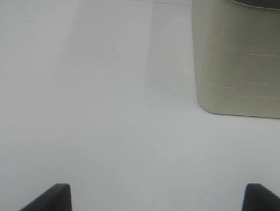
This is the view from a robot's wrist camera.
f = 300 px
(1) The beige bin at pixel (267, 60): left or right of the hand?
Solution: Right, no doubt.
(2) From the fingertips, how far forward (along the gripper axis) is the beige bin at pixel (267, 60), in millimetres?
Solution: Something like 233 mm.
